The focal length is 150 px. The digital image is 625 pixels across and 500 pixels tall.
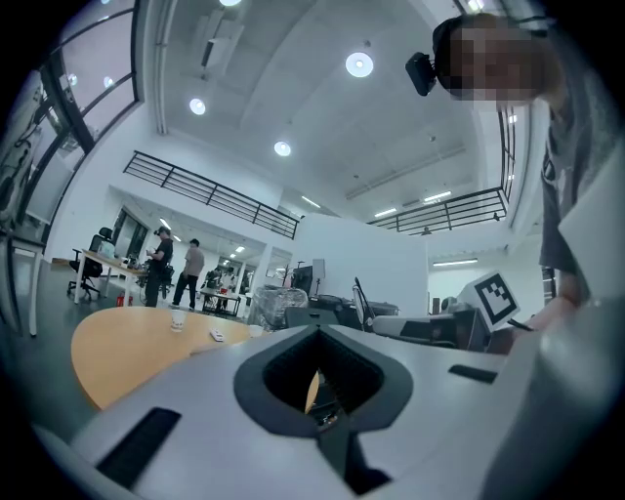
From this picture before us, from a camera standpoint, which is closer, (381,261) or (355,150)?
(381,261)

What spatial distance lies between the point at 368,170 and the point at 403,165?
4.119 feet

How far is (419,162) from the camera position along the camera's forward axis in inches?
154.84

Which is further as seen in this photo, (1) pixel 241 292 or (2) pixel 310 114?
(1) pixel 241 292

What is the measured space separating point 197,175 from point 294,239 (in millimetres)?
3554

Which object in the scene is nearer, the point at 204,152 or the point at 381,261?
the point at 381,261

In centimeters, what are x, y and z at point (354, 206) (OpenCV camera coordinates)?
(184.7, -209.9, 665.6)

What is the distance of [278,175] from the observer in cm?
505.4

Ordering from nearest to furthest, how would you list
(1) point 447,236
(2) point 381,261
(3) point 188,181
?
(2) point 381,261 → (1) point 447,236 → (3) point 188,181

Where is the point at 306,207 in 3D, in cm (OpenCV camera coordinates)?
(-41.4, -190.3, 627.2)

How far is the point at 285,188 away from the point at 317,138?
2.200 m

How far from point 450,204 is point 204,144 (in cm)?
741.2

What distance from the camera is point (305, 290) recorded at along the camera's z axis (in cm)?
298.9

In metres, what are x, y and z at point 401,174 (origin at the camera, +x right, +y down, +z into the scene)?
(3.091, -2.762, 4.513)

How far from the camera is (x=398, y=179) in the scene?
4763mm

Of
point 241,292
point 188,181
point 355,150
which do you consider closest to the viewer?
point 188,181

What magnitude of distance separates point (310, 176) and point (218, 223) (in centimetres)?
366.0

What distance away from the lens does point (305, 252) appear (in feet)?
12.894

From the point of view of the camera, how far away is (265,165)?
15.442ft

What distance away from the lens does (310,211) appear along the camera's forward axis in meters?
6.498

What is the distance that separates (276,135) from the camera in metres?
3.761

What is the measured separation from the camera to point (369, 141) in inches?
148.04

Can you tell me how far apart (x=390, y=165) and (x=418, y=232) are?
2602mm
